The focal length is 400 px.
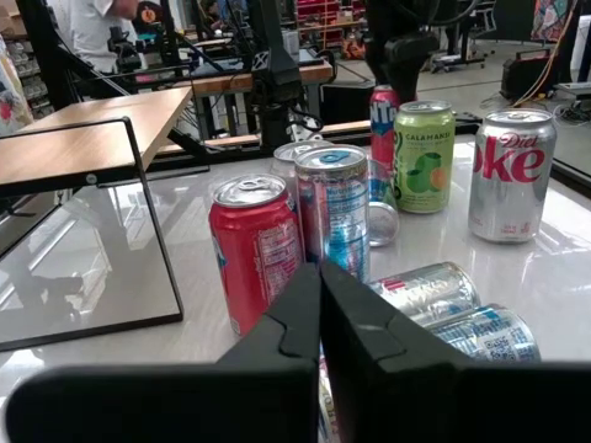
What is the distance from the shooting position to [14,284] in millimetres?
446

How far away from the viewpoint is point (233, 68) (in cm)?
142.3

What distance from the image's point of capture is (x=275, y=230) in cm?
26.7

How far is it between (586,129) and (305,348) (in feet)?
12.934

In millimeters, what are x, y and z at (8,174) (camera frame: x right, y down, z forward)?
(-224, -37, 299)

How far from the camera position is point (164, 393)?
34mm

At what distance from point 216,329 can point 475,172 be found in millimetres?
293

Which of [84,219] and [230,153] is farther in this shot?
[230,153]

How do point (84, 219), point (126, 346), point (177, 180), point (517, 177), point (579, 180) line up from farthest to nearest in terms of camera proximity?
point (177, 180) > point (84, 219) > point (579, 180) > point (517, 177) > point (126, 346)

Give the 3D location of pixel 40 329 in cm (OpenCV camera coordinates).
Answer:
(-24.3, 10.2, 36.7)

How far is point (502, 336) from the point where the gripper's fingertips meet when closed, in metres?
0.178

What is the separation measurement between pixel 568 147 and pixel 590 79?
0.585 meters

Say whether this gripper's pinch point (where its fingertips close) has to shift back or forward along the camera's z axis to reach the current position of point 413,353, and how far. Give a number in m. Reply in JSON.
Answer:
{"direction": "back", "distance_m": 0.045}

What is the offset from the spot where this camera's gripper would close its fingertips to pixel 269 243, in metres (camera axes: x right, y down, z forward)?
(-0.024, -0.004, 0.158)

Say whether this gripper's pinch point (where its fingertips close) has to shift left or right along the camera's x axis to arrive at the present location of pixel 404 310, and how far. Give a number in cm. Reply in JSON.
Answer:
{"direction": "right", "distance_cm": 6.9}

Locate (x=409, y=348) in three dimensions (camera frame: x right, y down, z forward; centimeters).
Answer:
(1.9, 2.1, 6.6)

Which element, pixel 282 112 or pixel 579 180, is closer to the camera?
pixel 579 180

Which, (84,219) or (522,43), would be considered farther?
(522,43)

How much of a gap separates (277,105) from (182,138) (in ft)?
0.631

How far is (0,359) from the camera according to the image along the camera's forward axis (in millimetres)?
334

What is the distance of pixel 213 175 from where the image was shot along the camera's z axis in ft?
2.315

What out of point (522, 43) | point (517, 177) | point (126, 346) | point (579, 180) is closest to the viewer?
point (126, 346)

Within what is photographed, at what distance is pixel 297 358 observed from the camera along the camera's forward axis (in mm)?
61

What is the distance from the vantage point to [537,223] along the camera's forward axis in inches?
15.67

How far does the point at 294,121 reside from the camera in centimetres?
73.8

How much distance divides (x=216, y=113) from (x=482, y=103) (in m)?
1.993

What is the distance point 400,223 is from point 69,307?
0.371m
